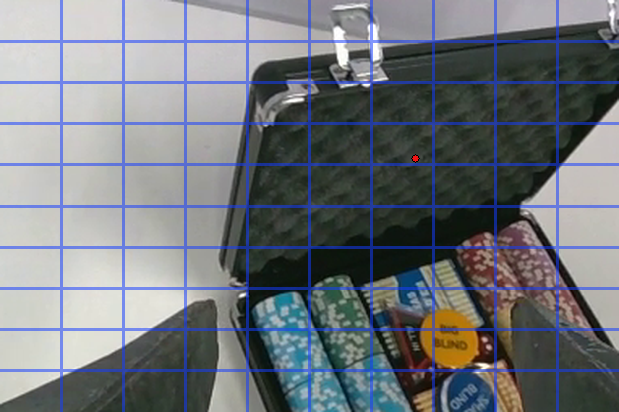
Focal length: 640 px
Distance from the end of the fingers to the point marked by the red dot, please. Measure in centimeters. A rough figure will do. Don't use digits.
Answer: Thirty centimetres.
